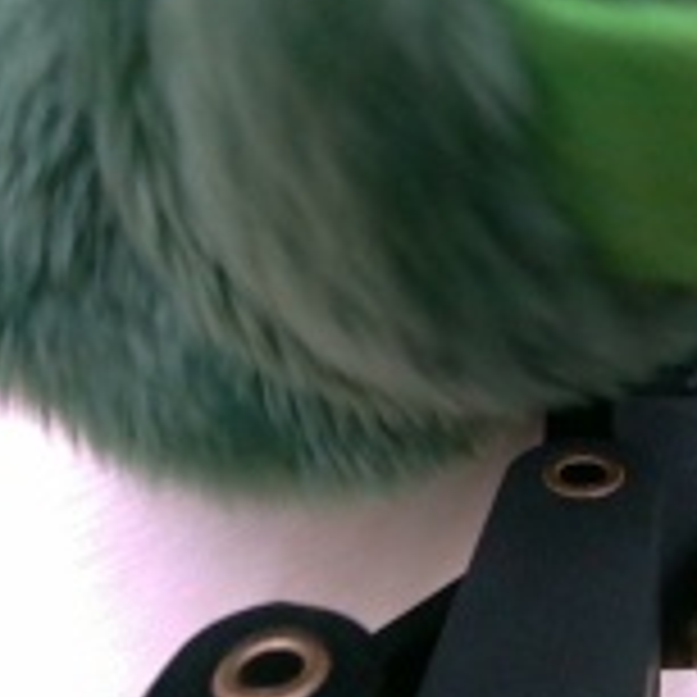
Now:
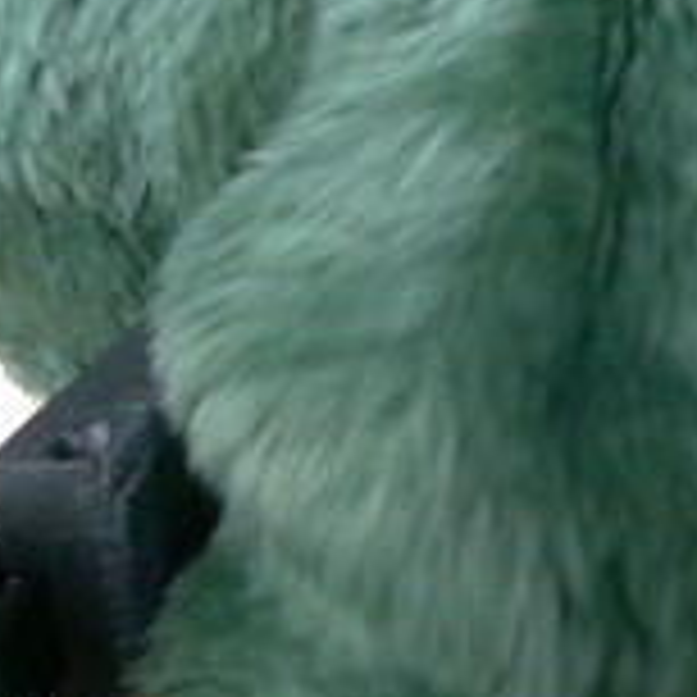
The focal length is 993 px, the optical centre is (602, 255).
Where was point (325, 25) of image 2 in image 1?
out of view
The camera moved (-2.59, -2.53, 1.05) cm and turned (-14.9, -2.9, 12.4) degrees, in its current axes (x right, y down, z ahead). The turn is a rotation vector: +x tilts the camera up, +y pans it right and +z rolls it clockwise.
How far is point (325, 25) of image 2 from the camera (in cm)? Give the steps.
In image 1: out of view, so can't triangulate
Depth: about 7.7 cm
